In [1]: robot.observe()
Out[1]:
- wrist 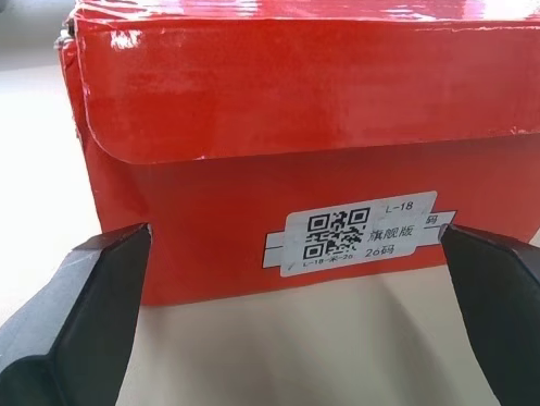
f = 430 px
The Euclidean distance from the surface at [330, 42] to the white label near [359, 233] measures 5.7 centimeters.
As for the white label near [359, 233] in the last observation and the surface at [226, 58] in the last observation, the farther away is the white label near [359, 233] in the last observation.
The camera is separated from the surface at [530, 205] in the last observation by 13.4 centimeters.
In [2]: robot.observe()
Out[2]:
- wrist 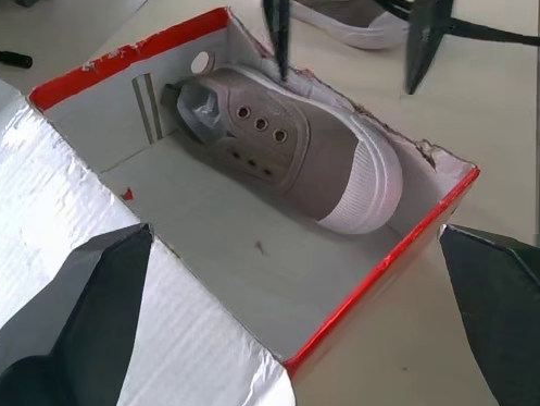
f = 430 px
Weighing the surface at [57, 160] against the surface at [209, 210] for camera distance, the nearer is the surface at [57, 160].
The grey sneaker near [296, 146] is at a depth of 24.7 centimeters.
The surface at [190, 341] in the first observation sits 12.1 centimeters from the camera.
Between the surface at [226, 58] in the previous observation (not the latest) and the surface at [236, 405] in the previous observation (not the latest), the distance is 8.4 centimeters.
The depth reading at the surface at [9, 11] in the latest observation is 40.8 centimeters.
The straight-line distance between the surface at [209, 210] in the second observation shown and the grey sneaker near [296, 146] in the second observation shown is 7.7 centimeters.
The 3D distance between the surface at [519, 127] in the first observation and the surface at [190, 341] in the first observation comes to 10.3 centimeters.
